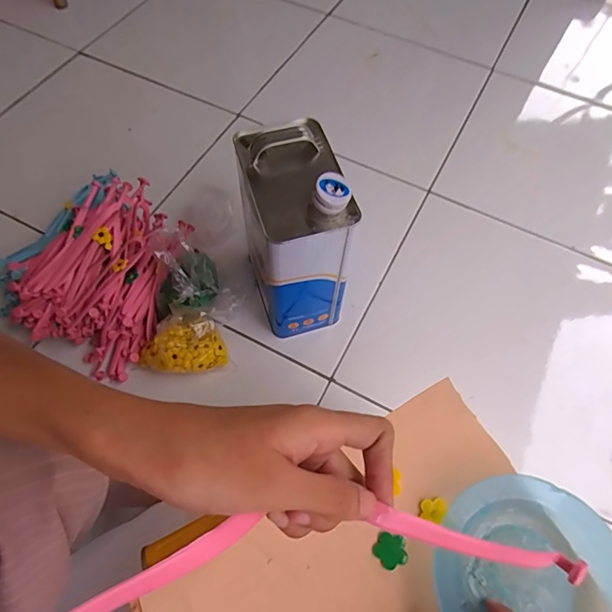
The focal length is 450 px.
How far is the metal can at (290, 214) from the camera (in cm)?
58.5
